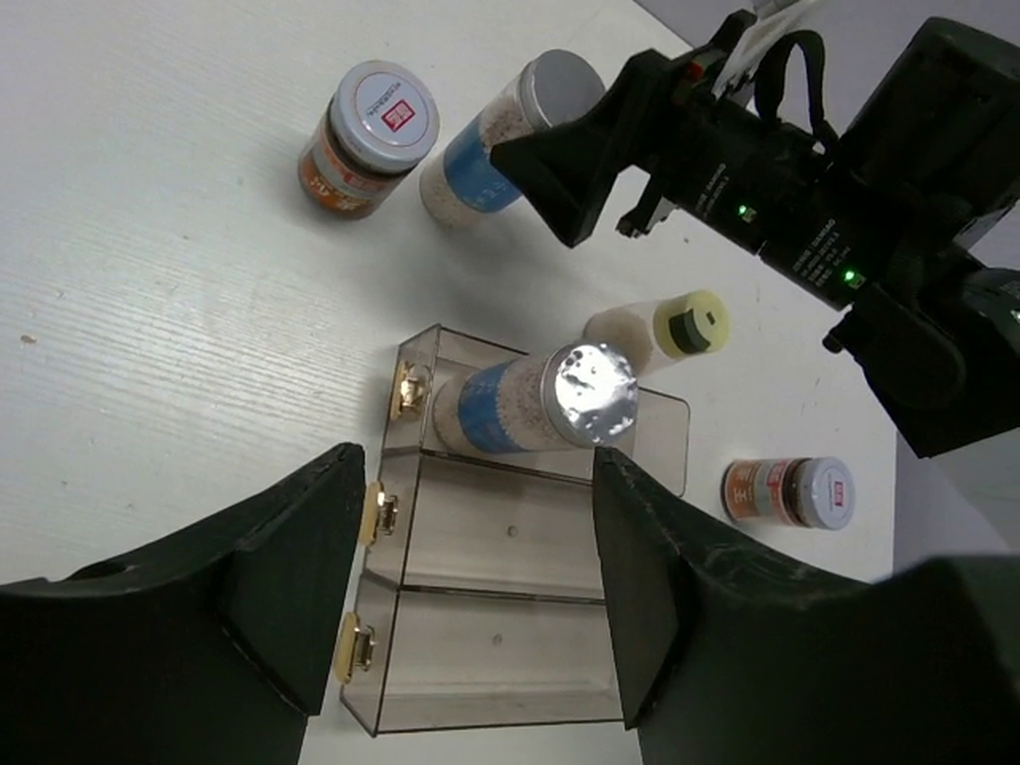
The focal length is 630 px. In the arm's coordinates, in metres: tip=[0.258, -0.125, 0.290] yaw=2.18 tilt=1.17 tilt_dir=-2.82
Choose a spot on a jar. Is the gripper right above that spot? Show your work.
Jar: at (376, 131)
Spot straight below the gripper: (239, 490)
Gap right in the image: about 0.036 m
Gap up in the image: about 0.196 m
Image right, in the arm's axes = (cos(yaw), sin(yaw)) = (cos(2.18), sin(2.18)) = (-0.572, 0.820)
Image up, in the arm's axes = (-sin(yaw), cos(yaw)) = (-0.820, -0.572)
Move = gap right * image right + gap up * image up = 0.036 * (-0.572, 0.820) + 0.196 * (-0.820, -0.572) = (-0.181, -0.083) m
Goal = tip + move = (0.258, -0.125) + (-0.181, -0.083) = (0.077, -0.208) m
Length of the move = sqrt((-0.181)^2 + (-0.083)^2) = 0.199 m
Lined up (within 0.02 m)? 0.199 >= 0.02, so no
